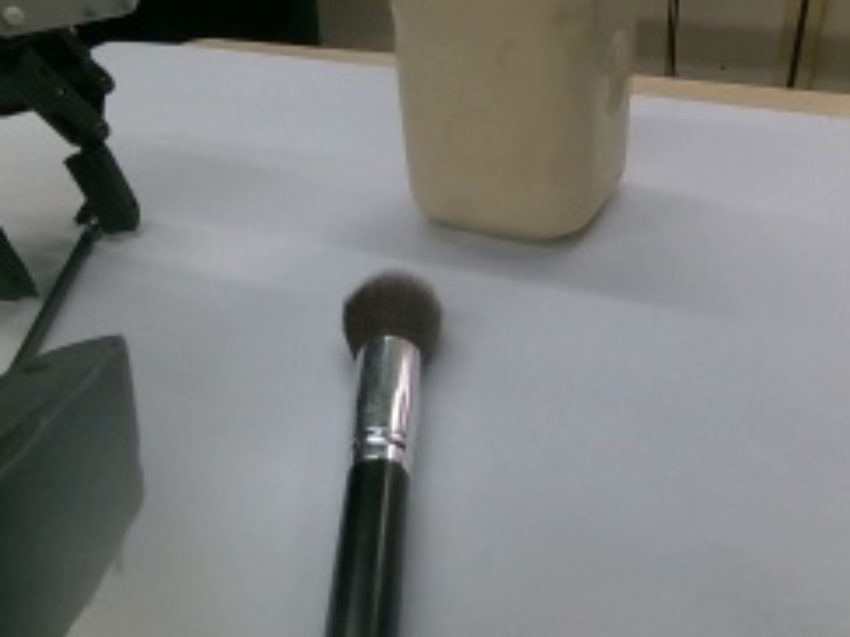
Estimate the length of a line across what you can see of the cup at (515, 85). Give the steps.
Actual size ≈ 9.2 cm
Edge pixels: (400, 85), (627, 85)
Apparent size = 627 - 400 = 227 px
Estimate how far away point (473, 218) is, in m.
0.320
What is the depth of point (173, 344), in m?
0.277
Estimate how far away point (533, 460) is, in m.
0.216
